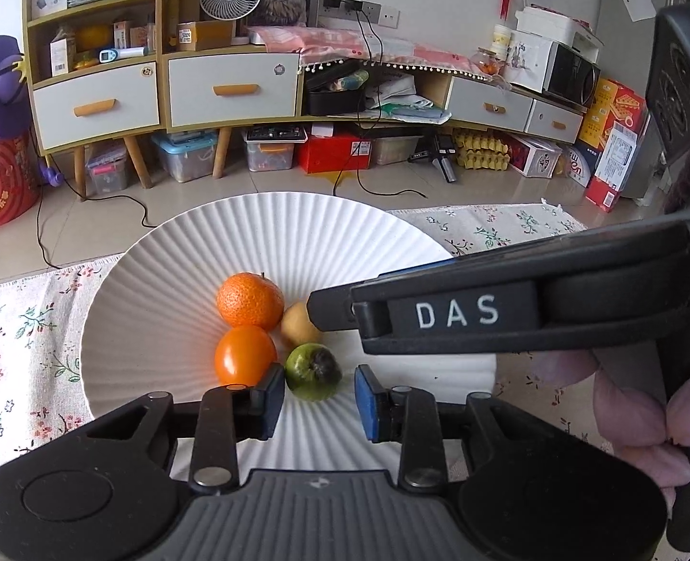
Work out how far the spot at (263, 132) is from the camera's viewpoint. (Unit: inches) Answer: 39 inches
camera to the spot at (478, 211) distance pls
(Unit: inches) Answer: 14 inches
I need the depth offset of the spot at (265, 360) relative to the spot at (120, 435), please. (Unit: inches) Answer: 4 inches
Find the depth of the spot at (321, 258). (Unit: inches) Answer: 9 inches
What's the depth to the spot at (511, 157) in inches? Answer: 59 inches
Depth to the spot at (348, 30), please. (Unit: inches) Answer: 37 inches
